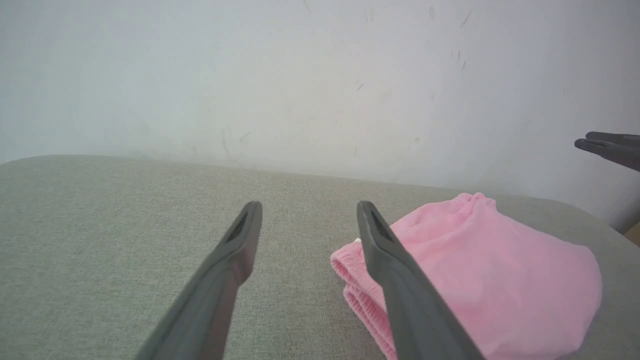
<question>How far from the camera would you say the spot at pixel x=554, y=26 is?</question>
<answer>Estimated at 422 millimetres.</answer>
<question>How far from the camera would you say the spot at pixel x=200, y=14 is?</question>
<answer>Estimated at 364 millimetres.</answer>
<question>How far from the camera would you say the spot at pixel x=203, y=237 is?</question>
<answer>Estimated at 238 millimetres.</answer>
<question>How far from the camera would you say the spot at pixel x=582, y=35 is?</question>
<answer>Estimated at 434 millimetres.</answer>
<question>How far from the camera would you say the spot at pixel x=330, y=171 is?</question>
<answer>Estimated at 555 millimetres.</answer>
